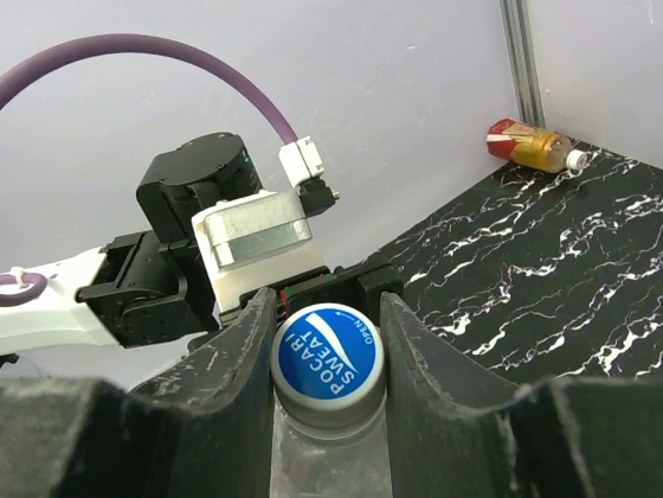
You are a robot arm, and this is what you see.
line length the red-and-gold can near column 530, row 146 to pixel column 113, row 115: 661 millimeters.
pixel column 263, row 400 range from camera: 106 millimeters.
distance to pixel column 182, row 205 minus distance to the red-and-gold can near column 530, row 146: -523 millimeters.
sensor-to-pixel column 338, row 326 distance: 118 millimeters.
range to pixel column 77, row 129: 618 millimeters.
